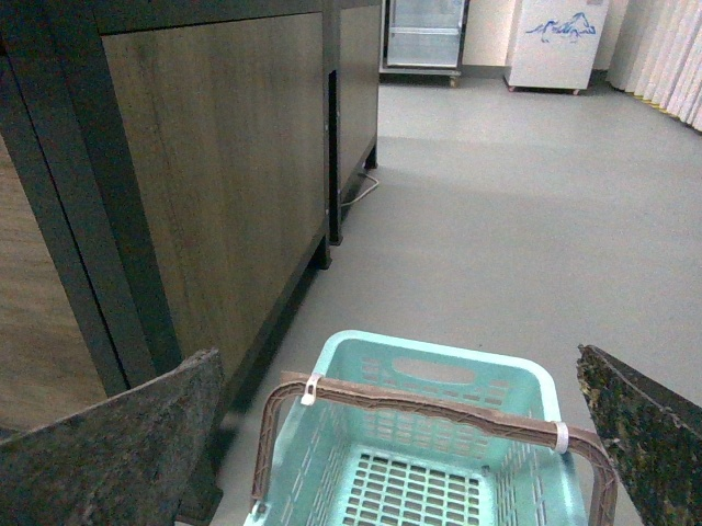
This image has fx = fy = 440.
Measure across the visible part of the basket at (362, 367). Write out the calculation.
True size ≈ 25.7 cm
Edges: (260, 427), (577, 427)
Size in pixels = 577 - 260 = 317 px
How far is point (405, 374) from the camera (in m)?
0.595
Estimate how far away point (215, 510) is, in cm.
53.8
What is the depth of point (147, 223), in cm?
36.7
